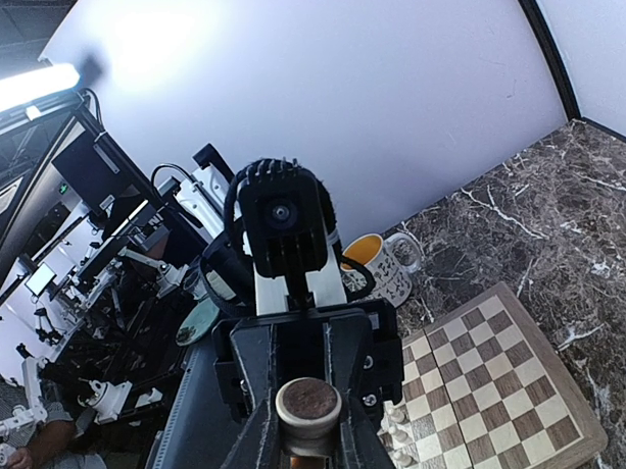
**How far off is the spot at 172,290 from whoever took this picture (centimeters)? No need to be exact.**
Around 141 cm.

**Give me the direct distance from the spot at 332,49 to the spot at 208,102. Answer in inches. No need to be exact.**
Close to 12 in.

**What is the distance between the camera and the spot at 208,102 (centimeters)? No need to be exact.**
Roughly 73 cm.

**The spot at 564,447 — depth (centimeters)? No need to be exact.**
Its depth is about 25 cm.

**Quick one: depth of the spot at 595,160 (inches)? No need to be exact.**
20 in, roughly.

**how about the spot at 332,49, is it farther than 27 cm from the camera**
yes

